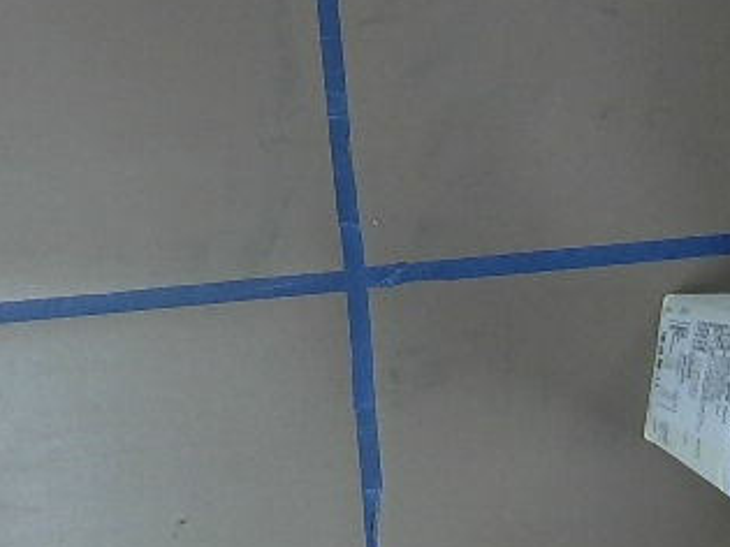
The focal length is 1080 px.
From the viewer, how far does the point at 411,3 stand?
501 mm

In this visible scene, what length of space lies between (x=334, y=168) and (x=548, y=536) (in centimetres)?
20.6

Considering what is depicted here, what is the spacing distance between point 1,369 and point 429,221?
215mm

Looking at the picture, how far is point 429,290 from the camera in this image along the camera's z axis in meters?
0.513

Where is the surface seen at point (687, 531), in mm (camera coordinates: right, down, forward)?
(156, 126, 527)

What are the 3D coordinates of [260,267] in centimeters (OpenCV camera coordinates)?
(-4.9, -0.3, 50.8)

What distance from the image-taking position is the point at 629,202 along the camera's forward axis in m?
0.513

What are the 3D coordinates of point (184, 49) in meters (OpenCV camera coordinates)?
(-0.084, -0.104, 0.499)

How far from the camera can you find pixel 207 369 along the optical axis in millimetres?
511

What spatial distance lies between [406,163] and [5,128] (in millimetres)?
188

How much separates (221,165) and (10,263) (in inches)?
4.31

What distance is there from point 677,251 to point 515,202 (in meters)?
0.081

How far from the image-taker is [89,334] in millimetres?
508

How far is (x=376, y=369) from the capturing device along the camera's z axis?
515 millimetres

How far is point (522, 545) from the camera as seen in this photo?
524 mm

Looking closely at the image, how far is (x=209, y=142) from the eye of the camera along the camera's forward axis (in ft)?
1.649

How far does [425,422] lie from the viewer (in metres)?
0.518
